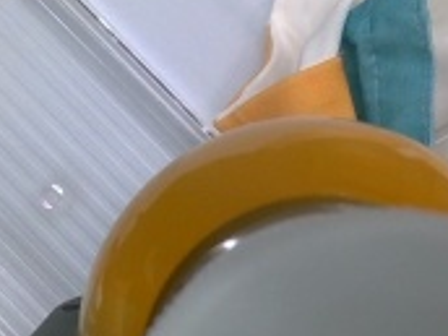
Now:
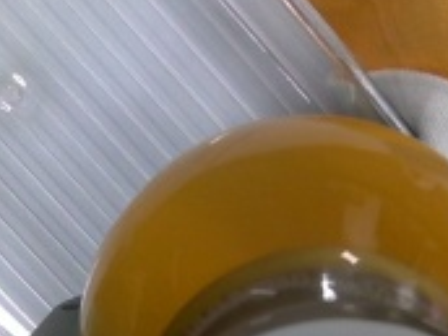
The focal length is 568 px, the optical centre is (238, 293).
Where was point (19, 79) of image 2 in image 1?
[57, 188]
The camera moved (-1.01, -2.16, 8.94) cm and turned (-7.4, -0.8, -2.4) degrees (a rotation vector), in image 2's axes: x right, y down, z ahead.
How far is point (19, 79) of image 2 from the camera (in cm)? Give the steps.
Match in image 1: (57, 188)
Lens distortion: small
With the camera's turn undone = (57, 188) rotated by (7.4, 0.8, 2.4) degrees = (66, 103)
Shift in x = 66 - 19 = 47 px
Pixels from centre = 66 - 238 = -172 px
Depth = (focal length * move right - pixels from centre * move ahead) / shift = (568 * (-1.01) - (-172) * 8.94) / 47 = (-573.68 - (-1537.68)) / 47 = 964 / 47 = 20.5 cm
